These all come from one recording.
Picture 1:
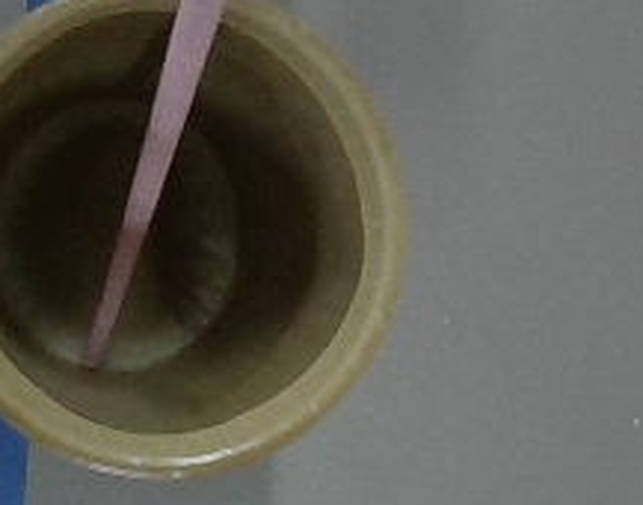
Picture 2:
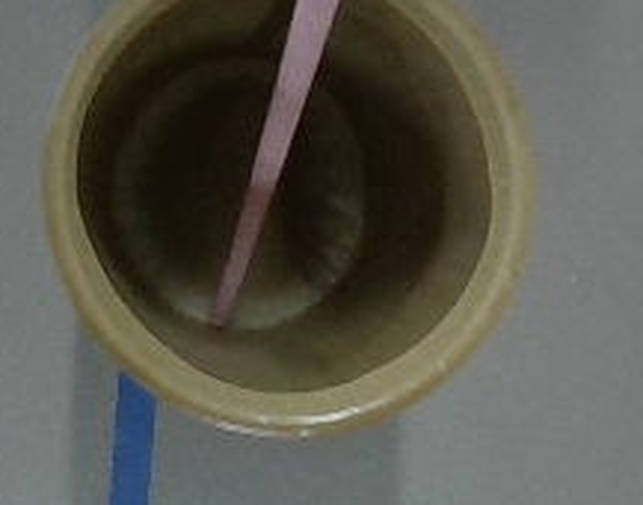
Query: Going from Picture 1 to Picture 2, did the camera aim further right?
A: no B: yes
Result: A
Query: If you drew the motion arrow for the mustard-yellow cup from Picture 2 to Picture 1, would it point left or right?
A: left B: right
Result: A
